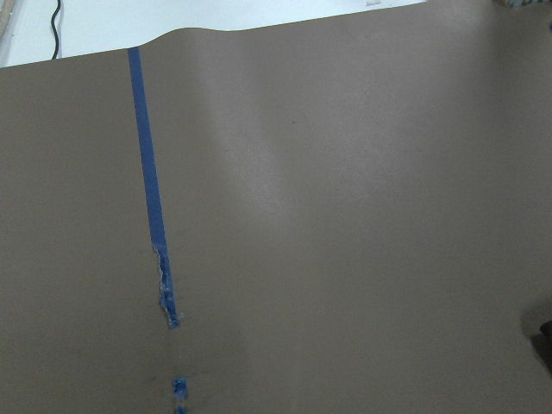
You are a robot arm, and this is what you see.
For this image, determine the depth of the point at (64, 400). Reply in plain English. In camera coordinates, the point at (64, 400) has a depth of 23.8 centimetres.
How far does the camera sit from the point at (263, 240)? Reply in plain English. The estimated depth of the point at (263, 240) from the camera is 28.7 centimetres.
Say whether the point at (129, 351) sits closer to the lens than the point at (492, 33) does. Return a boolean. true
Along the viewing direction, how far away is the point at (81, 216)? Reply in plain English. The distance from the camera to the point at (81, 216) is 29.1 centimetres.
